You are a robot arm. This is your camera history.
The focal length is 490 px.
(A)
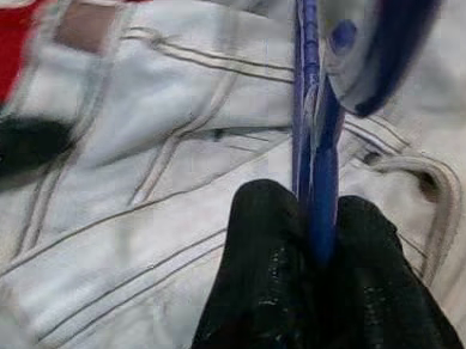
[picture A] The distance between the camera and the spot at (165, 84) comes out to 21.4 cm.
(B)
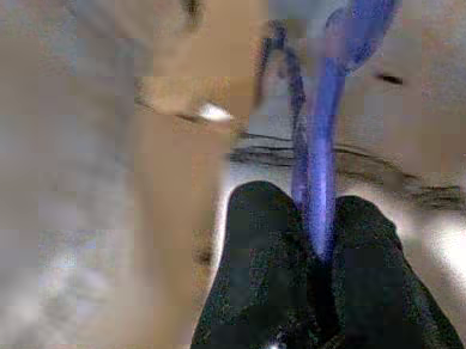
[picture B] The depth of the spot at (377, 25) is 7.1 cm.
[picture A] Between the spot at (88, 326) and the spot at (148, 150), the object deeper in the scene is the spot at (148, 150).
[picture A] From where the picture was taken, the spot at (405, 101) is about 20.9 cm away.
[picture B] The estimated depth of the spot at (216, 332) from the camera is 6.2 cm.
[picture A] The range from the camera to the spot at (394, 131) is 19.9 cm.
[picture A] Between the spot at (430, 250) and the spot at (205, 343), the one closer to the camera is the spot at (205, 343).
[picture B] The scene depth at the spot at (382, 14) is 6.9 cm.
